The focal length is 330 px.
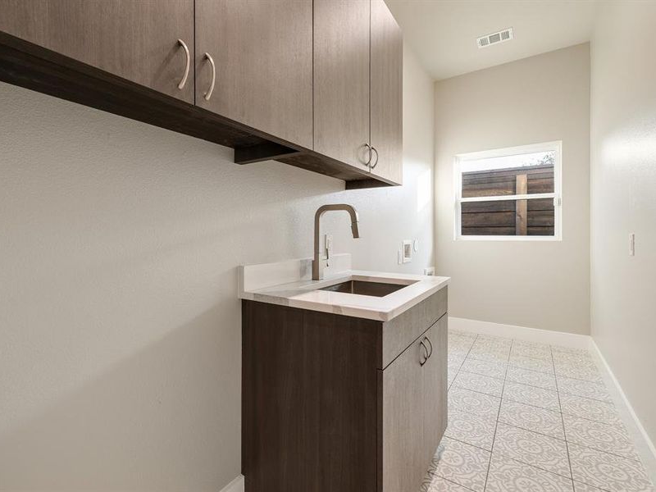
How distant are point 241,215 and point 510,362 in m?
2.66

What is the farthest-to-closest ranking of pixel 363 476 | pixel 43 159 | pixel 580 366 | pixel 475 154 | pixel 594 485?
pixel 475 154, pixel 580 366, pixel 594 485, pixel 363 476, pixel 43 159

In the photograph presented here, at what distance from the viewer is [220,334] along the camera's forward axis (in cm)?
124

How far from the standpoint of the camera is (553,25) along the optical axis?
111 inches

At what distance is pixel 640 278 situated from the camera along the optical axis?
1780 millimetres

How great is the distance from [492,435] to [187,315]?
1.72 metres

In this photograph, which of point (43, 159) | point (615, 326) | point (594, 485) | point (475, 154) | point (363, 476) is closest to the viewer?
point (43, 159)

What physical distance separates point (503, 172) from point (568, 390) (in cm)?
216

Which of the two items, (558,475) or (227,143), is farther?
(558,475)

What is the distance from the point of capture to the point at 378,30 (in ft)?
5.18

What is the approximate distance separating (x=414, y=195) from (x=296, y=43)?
2.40 m

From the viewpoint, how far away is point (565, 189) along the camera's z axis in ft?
10.6

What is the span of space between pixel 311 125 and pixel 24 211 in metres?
0.80

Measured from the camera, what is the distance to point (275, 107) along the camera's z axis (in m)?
0.96

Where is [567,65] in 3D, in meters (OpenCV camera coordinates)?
(2.25, -1.70, 3.18)

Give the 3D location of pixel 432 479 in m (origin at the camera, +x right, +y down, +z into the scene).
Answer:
(0.47, 1.04, 1.50)

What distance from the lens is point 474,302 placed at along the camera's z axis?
3.69 m

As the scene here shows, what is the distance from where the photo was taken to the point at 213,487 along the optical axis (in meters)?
1.23

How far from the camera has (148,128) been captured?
995 mm

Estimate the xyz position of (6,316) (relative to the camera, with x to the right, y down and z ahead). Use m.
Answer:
(-0.72, 0.16, 0.74)

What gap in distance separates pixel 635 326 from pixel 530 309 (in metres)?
1.57

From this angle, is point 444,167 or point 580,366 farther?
point 444,167

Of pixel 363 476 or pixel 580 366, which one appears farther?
pixel 580 366
